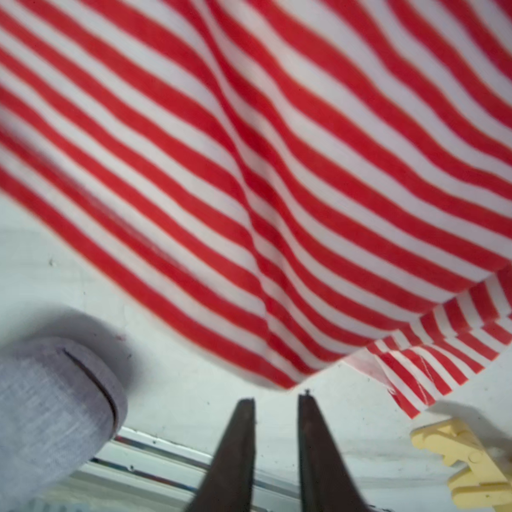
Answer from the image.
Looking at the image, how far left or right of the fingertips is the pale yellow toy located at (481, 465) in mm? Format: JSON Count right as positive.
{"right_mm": 113}
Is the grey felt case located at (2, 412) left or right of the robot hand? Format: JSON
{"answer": "left"}
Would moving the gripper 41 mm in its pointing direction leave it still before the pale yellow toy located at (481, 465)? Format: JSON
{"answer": false}
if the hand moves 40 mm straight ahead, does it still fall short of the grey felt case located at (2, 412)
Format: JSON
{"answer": false}
